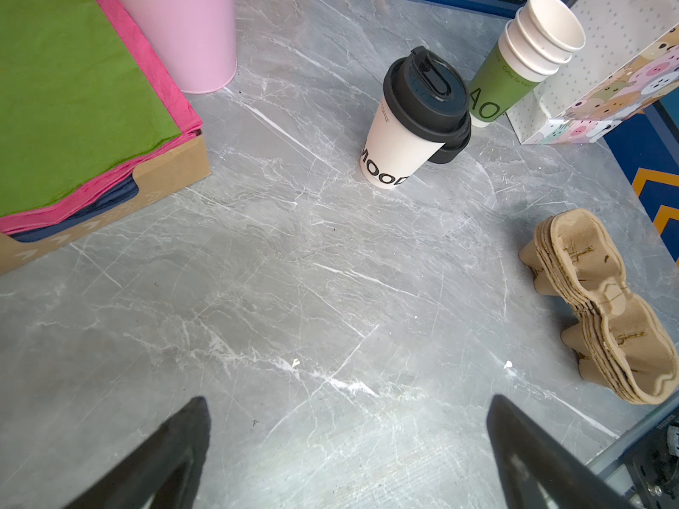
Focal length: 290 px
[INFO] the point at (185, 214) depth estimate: 0.277 metres.
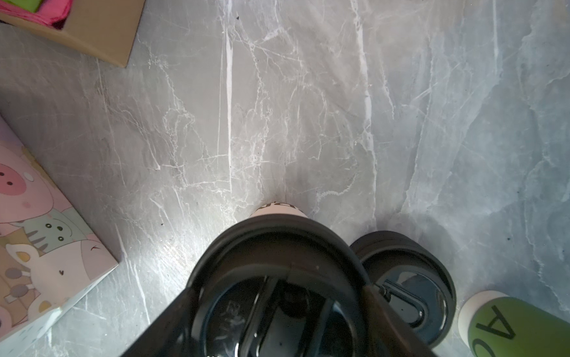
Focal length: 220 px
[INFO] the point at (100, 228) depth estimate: 0.205 metres.
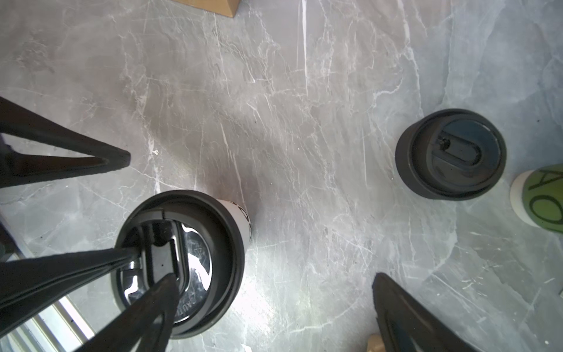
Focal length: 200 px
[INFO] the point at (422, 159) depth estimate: 0.196 metres.
